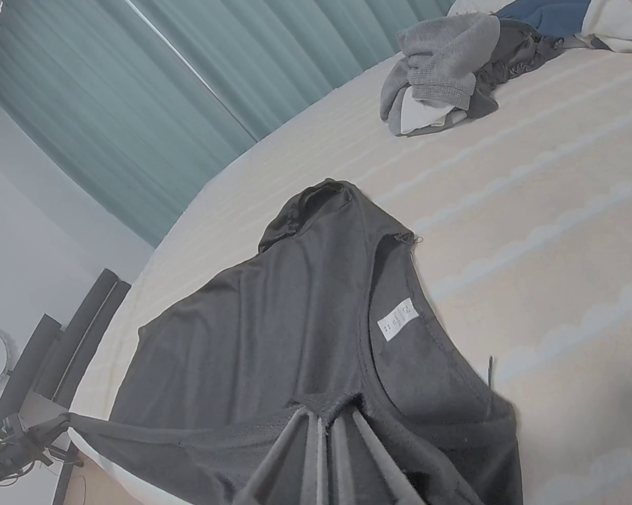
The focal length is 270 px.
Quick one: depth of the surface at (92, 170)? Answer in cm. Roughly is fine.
185 centimetres
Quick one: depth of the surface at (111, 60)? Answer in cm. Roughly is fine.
127 centimetres
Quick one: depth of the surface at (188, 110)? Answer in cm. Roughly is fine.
156 centimetres
